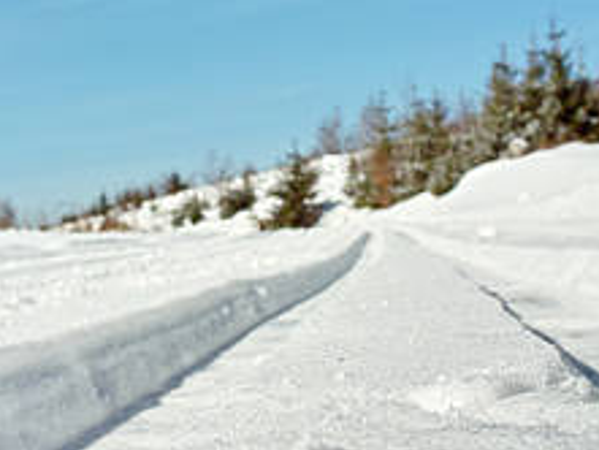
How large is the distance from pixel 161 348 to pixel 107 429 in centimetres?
52

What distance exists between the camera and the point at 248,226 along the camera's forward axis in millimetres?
30160

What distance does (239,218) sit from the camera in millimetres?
31984

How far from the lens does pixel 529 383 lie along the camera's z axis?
1.30 meters

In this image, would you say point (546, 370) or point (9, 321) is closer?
point (546, 370)

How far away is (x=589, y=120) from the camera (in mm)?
27725

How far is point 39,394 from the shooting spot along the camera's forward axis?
1.52 meters

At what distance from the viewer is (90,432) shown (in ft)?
5.12

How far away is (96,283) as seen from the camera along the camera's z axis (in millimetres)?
3749

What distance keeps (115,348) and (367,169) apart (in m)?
37.6

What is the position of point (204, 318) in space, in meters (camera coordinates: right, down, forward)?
(-0.29, 0.28, 2.53)

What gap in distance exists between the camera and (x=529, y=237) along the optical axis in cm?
701

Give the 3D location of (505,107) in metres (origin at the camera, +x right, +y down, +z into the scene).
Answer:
(7.16, -4.19, 30.29)

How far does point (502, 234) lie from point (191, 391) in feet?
22.4

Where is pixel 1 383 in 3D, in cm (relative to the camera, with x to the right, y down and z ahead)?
(-52, 28, 146)

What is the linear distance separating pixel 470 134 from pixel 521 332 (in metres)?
32.4

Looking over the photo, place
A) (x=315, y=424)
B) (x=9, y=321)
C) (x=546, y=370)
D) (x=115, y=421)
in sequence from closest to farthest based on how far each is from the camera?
(x=315, y=424), (x=546, y=370), (x=115, y=421), (x=9, y=321)

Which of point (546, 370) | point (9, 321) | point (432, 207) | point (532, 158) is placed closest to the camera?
point (546, 370)

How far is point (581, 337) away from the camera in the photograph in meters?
2.33

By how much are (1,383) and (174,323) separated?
86 centimetres

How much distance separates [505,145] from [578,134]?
2731 mm

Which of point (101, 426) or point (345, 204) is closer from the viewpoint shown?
point (101, 426)
